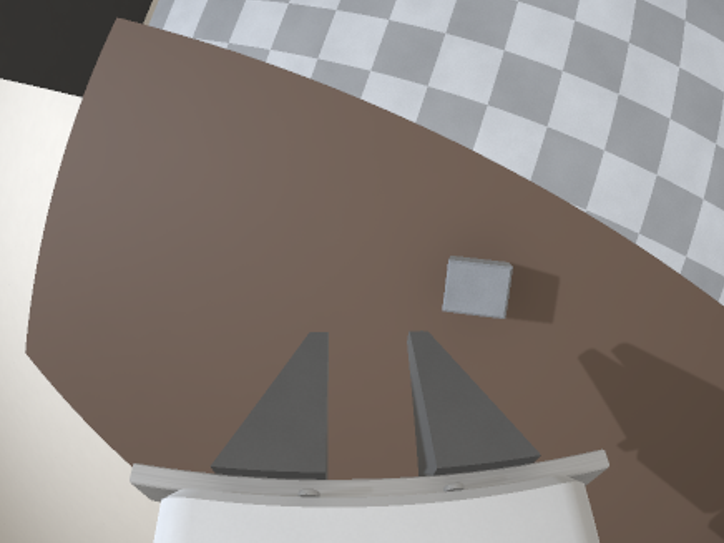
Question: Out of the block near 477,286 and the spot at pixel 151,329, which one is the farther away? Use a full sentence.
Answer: As for the block near 477,286 and the spot at pixel 151,329, the farther away is the spot at pixel 151,329.

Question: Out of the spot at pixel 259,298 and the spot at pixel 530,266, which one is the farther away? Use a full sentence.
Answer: As for the spot at pixel 259,298 and the spot at pixel 530,266, the farther away is the spot at pixel 259,298.

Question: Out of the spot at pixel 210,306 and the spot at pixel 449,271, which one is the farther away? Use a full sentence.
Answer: As for the spot at pixel 210,306 and the spot at pixel 449,271, the farther away is the spot at pixel 210,306.

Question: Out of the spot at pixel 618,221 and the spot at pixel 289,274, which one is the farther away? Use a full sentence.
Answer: As for the spot at pixel 618,221 and the spot at pixel 289,274, the farther away is the spot at pixel 289,274.

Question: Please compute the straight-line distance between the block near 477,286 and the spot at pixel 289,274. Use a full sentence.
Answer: The real-world distance between the block near 477,286 and the spot at pixel 289,274 is approximately 10.9 centimetres.

